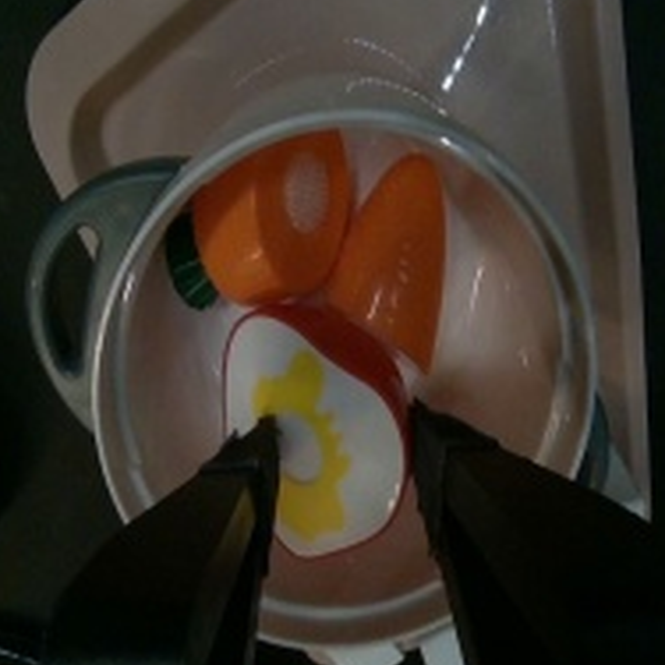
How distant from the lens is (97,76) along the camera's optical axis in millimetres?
140

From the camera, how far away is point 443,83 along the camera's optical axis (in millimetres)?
151

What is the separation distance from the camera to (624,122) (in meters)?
0.15

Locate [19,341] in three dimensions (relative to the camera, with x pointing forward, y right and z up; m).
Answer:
(0.178, -0.102, -0.002)

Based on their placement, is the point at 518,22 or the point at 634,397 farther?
the point at 634,397

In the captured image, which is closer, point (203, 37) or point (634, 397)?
point (203, 37)

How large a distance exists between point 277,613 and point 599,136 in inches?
5.29

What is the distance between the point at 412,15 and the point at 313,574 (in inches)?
4.66

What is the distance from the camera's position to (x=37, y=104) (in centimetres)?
14.3

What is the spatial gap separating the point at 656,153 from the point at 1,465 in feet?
0.75

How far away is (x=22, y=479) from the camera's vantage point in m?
0.20

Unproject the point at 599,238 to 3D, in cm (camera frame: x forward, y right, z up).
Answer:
(16.7, 7.9, 2.1)

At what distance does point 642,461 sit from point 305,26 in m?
0.16

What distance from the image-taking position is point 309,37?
0.475 feet

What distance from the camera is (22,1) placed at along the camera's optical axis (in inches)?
5.56

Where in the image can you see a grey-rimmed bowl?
[535, 288]

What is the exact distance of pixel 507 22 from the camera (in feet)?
0.48
